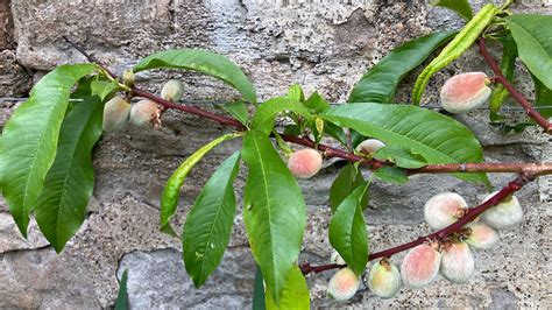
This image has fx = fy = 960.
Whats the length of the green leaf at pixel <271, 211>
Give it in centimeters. About 10.7 cm.
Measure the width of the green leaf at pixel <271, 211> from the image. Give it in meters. About 0.039 m.
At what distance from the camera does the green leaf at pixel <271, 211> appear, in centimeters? About 60.4 cm.
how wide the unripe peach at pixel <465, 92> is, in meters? About 0.026 m.
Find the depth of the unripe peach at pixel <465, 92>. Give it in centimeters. About 67.1 cm.
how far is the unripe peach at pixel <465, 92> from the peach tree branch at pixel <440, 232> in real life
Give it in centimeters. About 10.1 cm.
